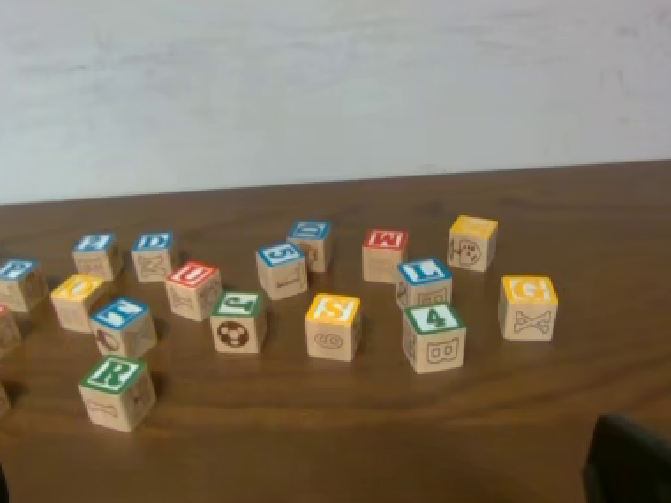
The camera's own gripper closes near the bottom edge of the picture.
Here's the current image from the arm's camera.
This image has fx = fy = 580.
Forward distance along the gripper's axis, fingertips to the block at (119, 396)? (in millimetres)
188 mm
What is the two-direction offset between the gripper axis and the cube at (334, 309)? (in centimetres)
right by 3.3 cm, then down by 10.1 cm
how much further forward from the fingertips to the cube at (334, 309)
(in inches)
9.8 in
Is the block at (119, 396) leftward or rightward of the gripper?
left
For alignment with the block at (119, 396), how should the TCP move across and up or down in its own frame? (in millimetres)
left by 91 mm, then down by 123 mm
